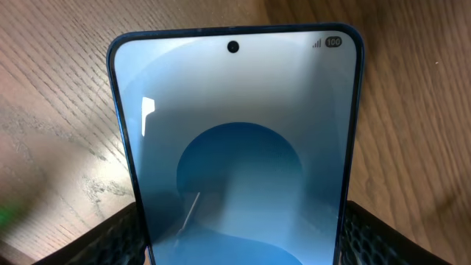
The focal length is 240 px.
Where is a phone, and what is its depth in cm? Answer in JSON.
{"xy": [236, 96], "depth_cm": 7.2}
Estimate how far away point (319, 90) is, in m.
0.071
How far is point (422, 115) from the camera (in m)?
0.222
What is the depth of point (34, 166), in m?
0.222
